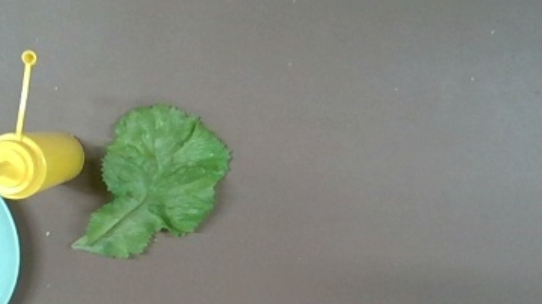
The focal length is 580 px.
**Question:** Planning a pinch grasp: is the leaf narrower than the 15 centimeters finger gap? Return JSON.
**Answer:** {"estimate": true}

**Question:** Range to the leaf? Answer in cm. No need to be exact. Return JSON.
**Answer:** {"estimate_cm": 54}

